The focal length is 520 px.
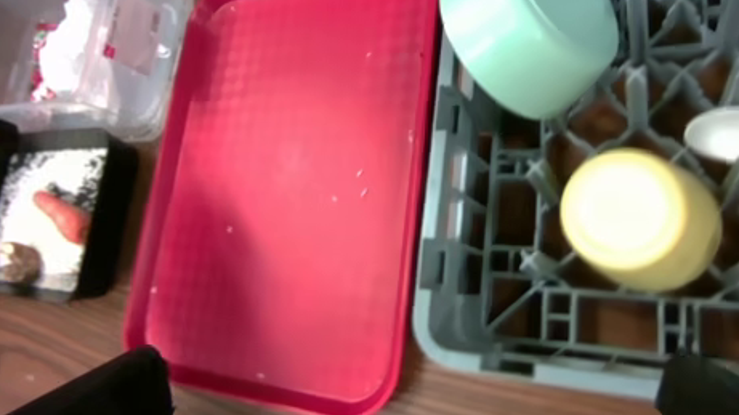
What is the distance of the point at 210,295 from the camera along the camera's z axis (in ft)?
1.65

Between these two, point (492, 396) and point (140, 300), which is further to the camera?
point (140, 300)

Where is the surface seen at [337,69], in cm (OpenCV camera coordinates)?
(-2.9, -12.9, 48.3)

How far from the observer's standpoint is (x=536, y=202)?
367 mm

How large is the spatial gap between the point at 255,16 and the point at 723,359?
51.1cm

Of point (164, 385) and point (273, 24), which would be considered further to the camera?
point (273, 24)

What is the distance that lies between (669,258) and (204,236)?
417 mm

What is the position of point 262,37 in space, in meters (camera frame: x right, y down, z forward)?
(-0.110, -0.176, 0.540)

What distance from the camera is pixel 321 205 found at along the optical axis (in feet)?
1.51

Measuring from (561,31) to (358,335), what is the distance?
271 millimetres

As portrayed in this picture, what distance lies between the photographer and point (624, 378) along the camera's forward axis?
0.24 meters

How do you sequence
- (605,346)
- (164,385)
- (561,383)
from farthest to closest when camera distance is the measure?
(605,346) → (561,383) → (164,385)

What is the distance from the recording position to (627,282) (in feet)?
0.80

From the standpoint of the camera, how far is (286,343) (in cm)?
45.0

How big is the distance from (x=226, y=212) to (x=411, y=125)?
203mm

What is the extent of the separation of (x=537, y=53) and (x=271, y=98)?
0.31 metres

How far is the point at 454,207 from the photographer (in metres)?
0.33

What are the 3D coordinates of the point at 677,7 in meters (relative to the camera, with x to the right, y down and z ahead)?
(0.204, -0.133, 0.321)

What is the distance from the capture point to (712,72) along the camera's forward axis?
1.074 feet

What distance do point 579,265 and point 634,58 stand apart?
14.8cm

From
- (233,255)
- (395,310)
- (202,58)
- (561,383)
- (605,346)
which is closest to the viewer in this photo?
(561,383)

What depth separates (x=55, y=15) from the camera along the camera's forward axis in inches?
26.76

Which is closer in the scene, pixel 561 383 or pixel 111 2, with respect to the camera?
pixel 561 383
